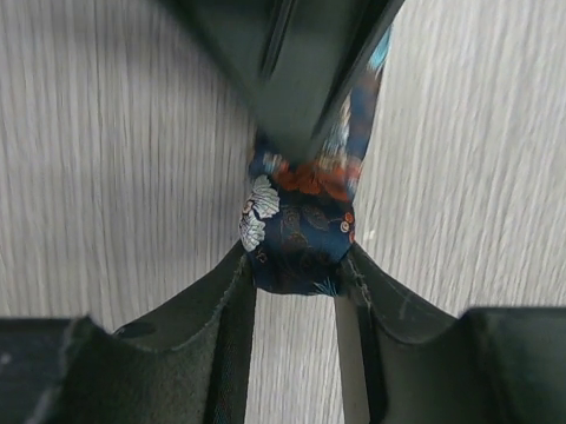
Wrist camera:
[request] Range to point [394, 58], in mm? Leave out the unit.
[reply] 160
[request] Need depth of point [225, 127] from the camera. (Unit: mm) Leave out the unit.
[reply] 166
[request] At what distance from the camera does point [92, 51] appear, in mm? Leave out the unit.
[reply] 157
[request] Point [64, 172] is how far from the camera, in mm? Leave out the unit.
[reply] 170
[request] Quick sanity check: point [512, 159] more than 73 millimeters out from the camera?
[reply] Yes
